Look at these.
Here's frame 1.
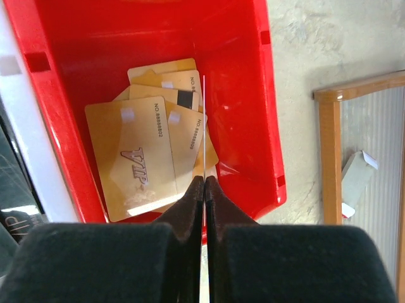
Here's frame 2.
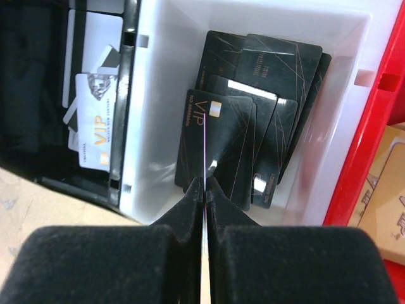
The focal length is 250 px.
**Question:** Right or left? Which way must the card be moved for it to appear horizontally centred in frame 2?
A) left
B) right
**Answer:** A)

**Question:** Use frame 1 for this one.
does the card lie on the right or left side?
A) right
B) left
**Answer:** B)

